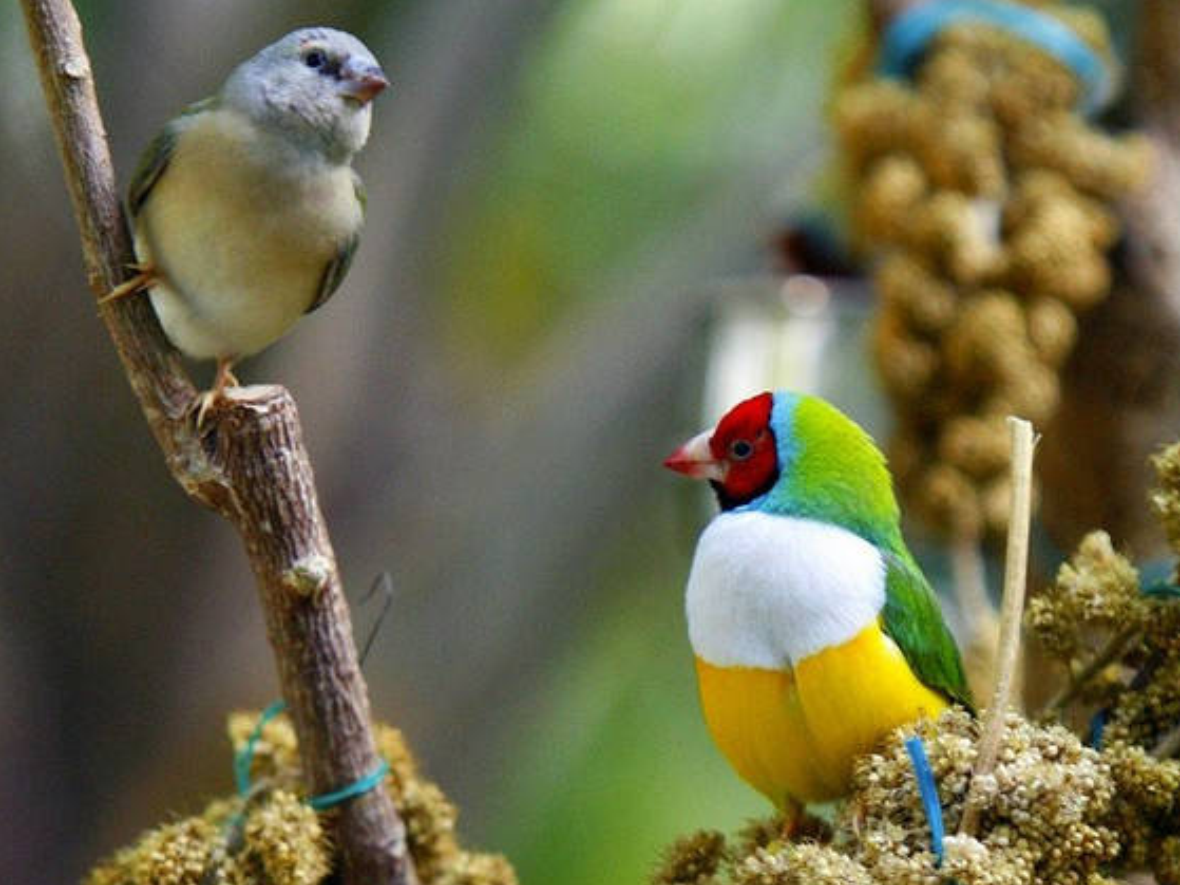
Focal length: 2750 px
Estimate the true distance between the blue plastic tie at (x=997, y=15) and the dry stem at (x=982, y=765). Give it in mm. About 288 mm
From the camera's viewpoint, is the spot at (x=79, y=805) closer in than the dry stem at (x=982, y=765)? No
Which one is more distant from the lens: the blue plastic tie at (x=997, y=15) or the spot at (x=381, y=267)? The spot at (x=381, y=267)
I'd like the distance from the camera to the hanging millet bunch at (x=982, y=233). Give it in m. About 0.627 m
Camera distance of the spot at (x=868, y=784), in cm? About 43.2 cm
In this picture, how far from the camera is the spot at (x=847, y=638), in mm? About 436 mm
